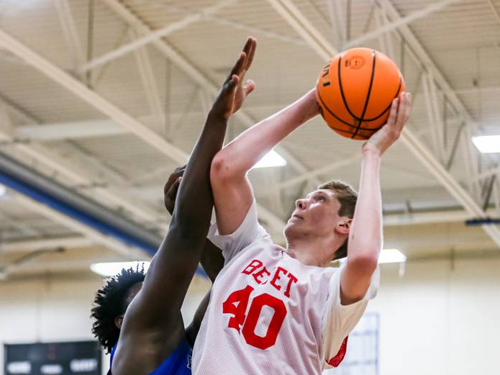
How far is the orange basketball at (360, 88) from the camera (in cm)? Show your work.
Opposite edges: (360, 47), (360, 141)
Physical span: about 29.7 cm
Apparent span = 141 - 47 = 94 px
Focal length: about 980 px
Distance = focal length * physical span / apparent span = 980 * 29.7 / 94 = 309.6 cm
